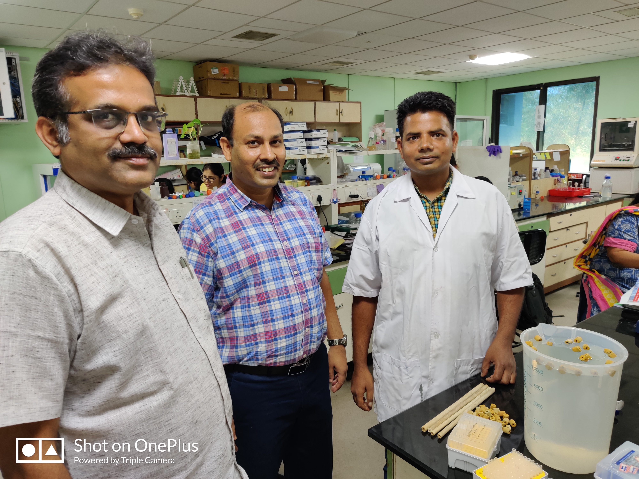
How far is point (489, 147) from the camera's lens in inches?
155

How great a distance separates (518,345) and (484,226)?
1782 millimetres

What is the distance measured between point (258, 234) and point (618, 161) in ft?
18.4

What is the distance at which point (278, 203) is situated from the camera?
4.93ft

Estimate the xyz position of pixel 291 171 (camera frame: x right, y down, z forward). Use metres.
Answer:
(-0.44, -1.05, 6.37)

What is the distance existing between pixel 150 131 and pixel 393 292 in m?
0.94

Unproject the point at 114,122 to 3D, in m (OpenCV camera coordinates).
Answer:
(-0.39, -0.22, 0.78)

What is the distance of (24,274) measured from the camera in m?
0.65

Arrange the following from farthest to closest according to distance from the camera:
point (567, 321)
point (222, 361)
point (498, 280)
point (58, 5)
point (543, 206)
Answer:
1. point (543, 206)
2. point (567, 321)
3. point (58, 5)
4. point (498, 280)
5. point (222, 361)

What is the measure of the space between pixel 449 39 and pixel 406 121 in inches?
155

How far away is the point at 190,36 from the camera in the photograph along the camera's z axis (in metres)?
4.19

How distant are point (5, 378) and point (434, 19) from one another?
4379 millimetres

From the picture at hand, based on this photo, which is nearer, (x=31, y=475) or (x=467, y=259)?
(x=31, y=475)

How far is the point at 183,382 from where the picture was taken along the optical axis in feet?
2.80

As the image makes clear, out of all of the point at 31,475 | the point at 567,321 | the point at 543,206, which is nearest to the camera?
the point at 31,475

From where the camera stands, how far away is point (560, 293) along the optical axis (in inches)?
177

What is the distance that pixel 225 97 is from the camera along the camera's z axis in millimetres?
5371

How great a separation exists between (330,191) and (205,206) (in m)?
2.27

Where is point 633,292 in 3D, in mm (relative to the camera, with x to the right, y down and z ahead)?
(1247, 211, 1624)

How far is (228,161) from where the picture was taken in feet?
5.07

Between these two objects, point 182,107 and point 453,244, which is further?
point 182,107

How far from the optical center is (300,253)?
141 centimetres

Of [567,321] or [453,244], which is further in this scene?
[567,321]
